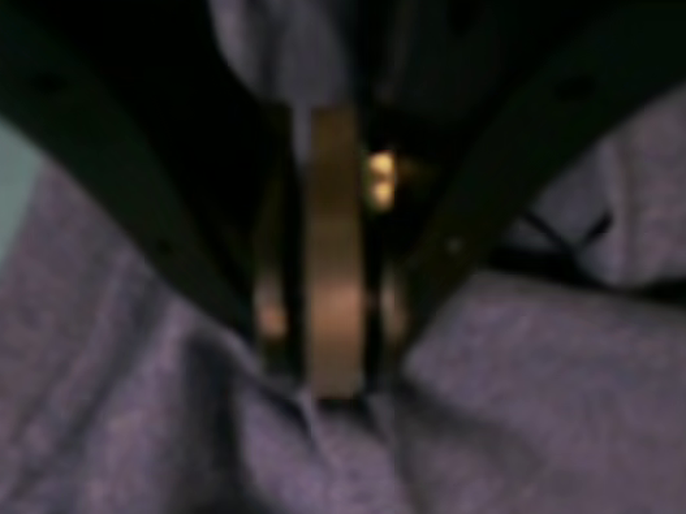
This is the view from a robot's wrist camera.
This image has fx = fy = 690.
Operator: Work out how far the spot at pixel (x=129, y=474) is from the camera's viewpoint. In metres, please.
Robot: ~0.129 metres
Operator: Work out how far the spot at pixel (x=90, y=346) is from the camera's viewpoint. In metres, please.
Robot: ~0.138 metres
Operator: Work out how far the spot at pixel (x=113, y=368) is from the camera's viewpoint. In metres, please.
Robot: ~0.137 metres
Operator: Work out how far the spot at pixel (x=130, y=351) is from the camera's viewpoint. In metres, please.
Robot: ~0.137 metres
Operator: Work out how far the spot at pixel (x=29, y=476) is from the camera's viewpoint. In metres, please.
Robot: ~0.135 metres
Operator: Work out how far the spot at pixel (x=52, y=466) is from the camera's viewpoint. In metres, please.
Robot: ~0.135 metres
